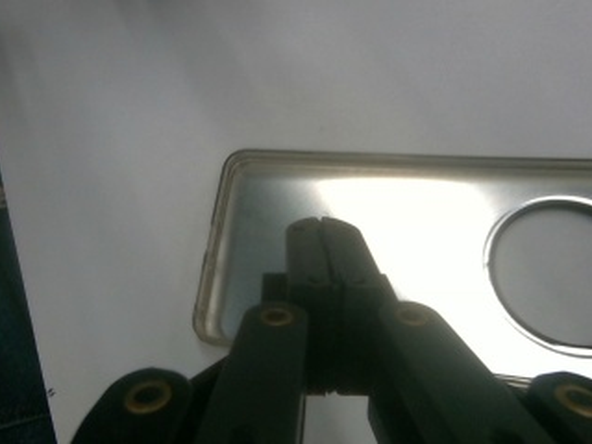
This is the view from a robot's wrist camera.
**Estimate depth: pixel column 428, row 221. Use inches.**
~6.3 inches

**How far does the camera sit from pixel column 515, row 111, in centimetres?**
~17.2 centimetres

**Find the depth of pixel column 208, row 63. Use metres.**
~0.198 metres

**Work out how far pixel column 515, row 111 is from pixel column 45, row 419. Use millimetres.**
~268 millimetres

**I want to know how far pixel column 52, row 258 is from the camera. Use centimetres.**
~17.2 centimetres

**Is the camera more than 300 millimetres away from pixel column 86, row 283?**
no

